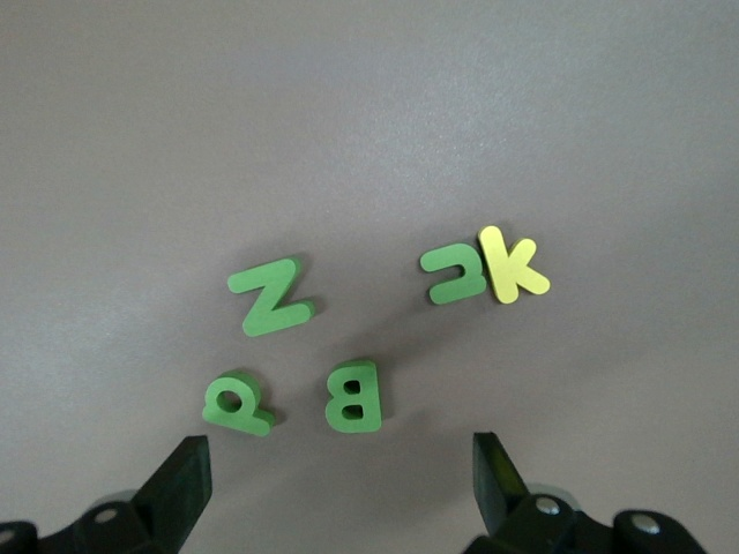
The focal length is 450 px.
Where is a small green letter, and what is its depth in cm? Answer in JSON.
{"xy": [352, 409], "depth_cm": 20.5}
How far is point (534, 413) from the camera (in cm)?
20.1
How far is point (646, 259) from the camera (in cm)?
18.8
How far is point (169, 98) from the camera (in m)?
0.19
